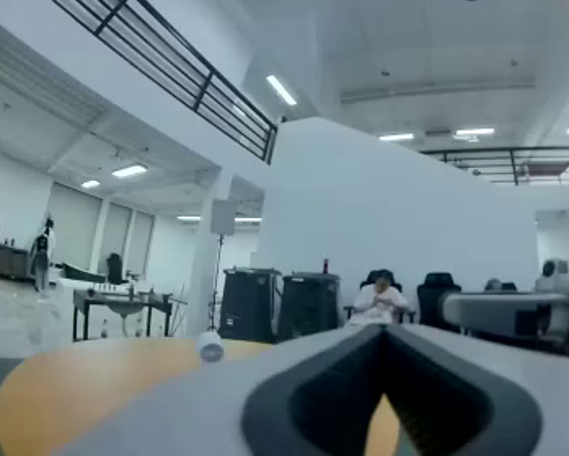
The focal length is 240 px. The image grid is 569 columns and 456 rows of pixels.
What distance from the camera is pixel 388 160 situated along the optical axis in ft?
9.33

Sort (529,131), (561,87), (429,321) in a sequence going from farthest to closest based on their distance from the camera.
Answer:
(529,131) → (561,87) → (429,321)

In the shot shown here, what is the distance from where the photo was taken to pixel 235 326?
2.66 metres

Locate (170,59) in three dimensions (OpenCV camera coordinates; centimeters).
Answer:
(-143.9, -185.7, 254.5)

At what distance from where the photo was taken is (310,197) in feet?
10.92

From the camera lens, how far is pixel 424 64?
3705mm

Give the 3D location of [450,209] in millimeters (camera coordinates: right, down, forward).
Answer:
(1839, -192, 2322)

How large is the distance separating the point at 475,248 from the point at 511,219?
1.813ft

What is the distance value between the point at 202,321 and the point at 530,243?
12.231 ft

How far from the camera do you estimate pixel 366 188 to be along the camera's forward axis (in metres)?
2.93

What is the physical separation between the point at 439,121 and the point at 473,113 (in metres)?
0.94

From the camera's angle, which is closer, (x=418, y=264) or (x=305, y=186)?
(x=418, y=264)

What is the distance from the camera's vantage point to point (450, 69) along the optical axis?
139.68 inches

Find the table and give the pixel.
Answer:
(88,399)

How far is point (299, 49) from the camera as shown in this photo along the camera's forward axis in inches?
152.68

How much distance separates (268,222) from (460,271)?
8.494 ft

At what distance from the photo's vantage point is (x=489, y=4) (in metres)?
1.98

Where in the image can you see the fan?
(212, 350)

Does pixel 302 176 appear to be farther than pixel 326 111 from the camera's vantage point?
No
